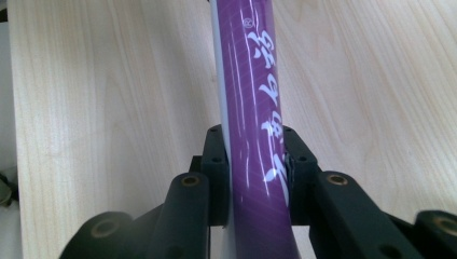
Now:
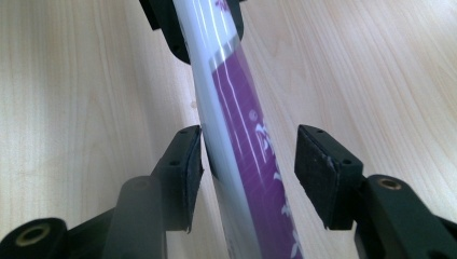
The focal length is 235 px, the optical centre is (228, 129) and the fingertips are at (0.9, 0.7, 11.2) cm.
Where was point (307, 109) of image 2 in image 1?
[337, 77]
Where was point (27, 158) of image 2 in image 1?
[52, 140]
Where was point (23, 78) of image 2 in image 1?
[41, 61]
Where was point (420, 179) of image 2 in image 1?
out of view
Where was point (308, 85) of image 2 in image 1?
[338, 51]
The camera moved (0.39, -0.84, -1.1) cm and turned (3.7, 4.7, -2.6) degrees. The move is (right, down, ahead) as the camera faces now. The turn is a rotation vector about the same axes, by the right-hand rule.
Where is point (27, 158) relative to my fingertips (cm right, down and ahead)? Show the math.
Match in image 1: (52, 140)
Lens distortion: small
With the camera's turn undone = (52, 140) rotated by (-3.7, -4.7, 2.6) degrees = (18, 148)
Parallax in y = 148 - 158 = -10 px
Pixels from centre = 148 - 129 = 19 px
Depth = (focal length * move down - pixels from centre * move ahead) / parallax = (235 * (-0.84) - 19 * (-1.1)) / (-10) = (-197.4 - (-20.9)) / (-10) = -176.5 / (-10) = 17.6 cm
Right of the camera = (x - centre x) * depth / focal length = (27 - 228) * 17.6 / 235 = -15.1 cm
Down from the camera = (y - centre y) * depth / focal length = (158 - 129) * 17.6 / 235 = 2.2 cm
From the fingertips = (right, down, depth) - fingertips = (-15.1, 2.2, 17.6) - (0.9, 0.7, 11.2) = (-16.0, 1.5, 6.4) cm
Between the fingers? no
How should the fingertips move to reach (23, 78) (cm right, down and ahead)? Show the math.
Match in image 1: (41, 61)
Lens distortion: small
With the camera's turn undone = (41, 61) rotated by (-3.7, -4.7, 2.6) degrees = (14, 64)
Parallax in y = 64 - 78 = -14 px
Pixels from centre = 64 - 129 = -65 px
Depth = (focal length * move down - pixels from centre * move ahead) / parallax = (235 * (-0.84) - (-65) * (-1.1)) / (-14) = (-197.4 - 71.5) / (-14) = -268.9 / (-14) = 19.2 cm
Right of the camera = (x - centre x) * depth / focal length = (23 - 228) * 19.2 / 235 = -16.7 cm
Down from the camera = (y - centre y) * depth / focal length = (78 - 129) * 19.2 / 235 = -4.2 cm
From the fingertips = (right, down, depth) - fingertips = (-16.7, -4.2, 19.2) - (0.9, 0.7, 11.2) = (-17.6, -4.9, 8.0) cm
Between the fingers? no
